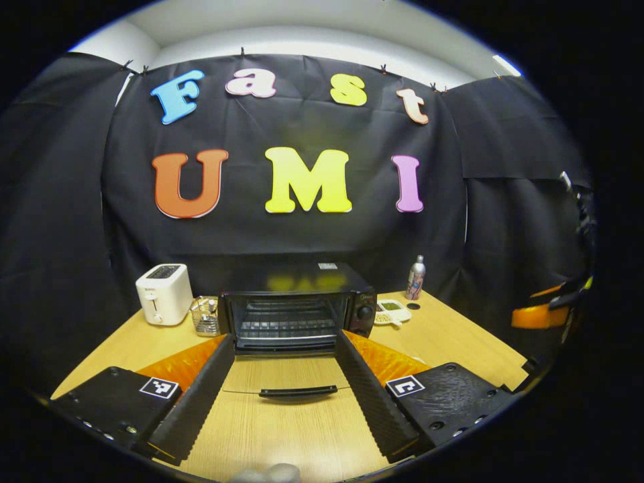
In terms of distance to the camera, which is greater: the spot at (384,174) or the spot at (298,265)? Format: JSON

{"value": "spot at (384,174)"}

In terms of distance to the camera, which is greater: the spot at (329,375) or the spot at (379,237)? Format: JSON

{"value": "spot at (379,237)"}

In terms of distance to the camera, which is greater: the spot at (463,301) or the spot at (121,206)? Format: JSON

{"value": "spot at (463,301)"}

